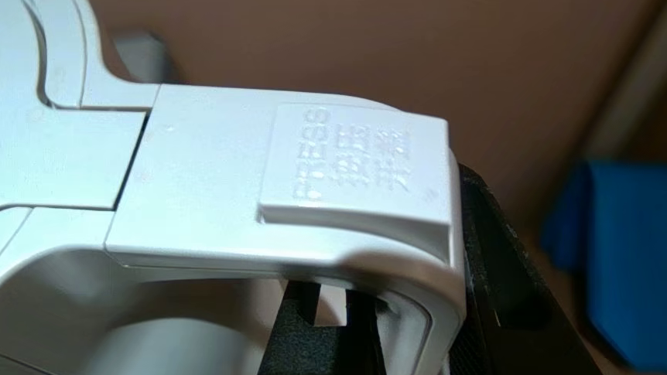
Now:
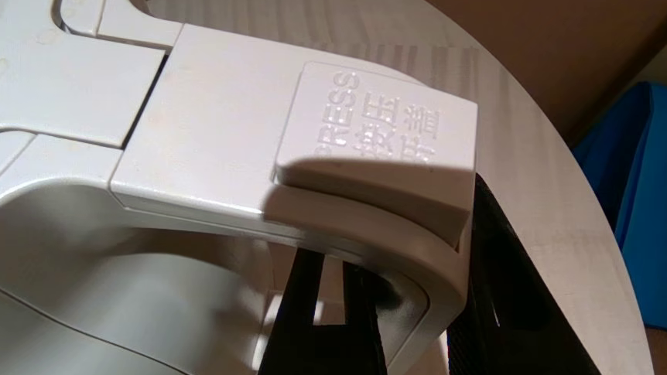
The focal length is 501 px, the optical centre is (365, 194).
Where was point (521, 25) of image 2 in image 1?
[476, 137]
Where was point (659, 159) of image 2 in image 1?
[613, 226]
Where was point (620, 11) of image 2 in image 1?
[553, 113]
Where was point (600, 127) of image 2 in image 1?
[564, 203]
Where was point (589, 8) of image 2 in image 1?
[526, 116]
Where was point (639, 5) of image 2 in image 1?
[566, 106]
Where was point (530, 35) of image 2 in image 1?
[486, 142]
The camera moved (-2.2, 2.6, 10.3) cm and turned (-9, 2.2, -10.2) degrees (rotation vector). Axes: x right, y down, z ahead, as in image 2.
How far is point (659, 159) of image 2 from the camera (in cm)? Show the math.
Same point in image 1: (613, 226)
Lens distortion: small
Without the rotation = (613, 226) rotated by (9, -2.2, 10.2) degrees = (586, 189)
Shift in x = 586 - 659 = -73 px
Pixels from centre = 586 - 365 = 221 px
Depth = (focal length * move right - pixels from centre * move ahead) / shift = (501 * (-2.2) - 221 * 10.3) / (-73) = (-1102.2 - 2276.3) / (-73) = -3378.5 / (-73) = 46.3 cm
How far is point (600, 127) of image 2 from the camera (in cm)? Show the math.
Same point in image 1: (564, 203)
Lens distortion: small
Without the rotation = (564, 203) rotated by (9, -2.2, 10.2) degrees = (545, 158)
Shift in x = 545 - 600 = -55 px
Pixels from centre = 545 - 365 = 180 px
Depth = (focal length * move right - pixels from centre * move ahead) / shift = (501 * (-2.2) - 180 * 10.3) / (-55) = (-1102.2 - 1854) / (-55) = -2956.2 / (-55) = 53.7 cm
